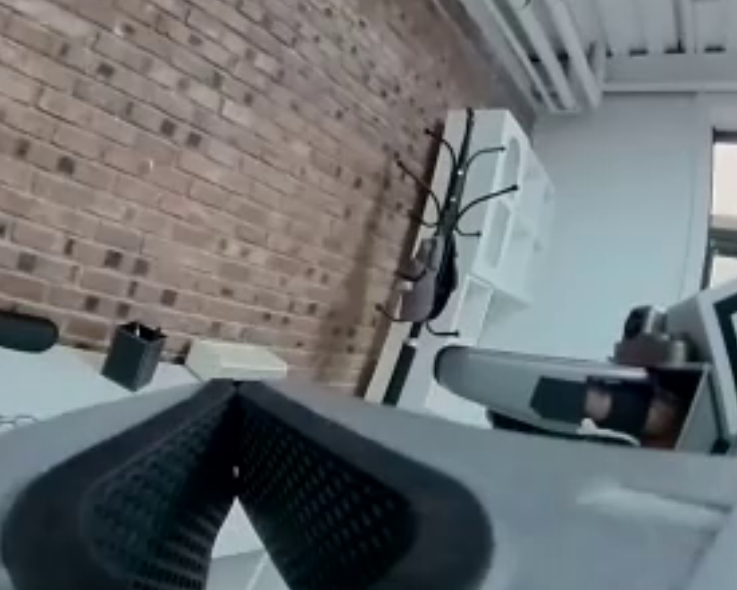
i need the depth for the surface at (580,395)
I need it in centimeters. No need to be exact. 20 cm
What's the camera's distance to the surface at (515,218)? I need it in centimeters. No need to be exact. 186 cm
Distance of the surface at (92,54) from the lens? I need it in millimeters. 628 mm
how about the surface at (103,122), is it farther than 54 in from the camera no
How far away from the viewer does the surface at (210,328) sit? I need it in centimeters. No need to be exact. 112 cm
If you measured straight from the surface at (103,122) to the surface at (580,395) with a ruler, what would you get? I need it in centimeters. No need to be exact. 94 cm
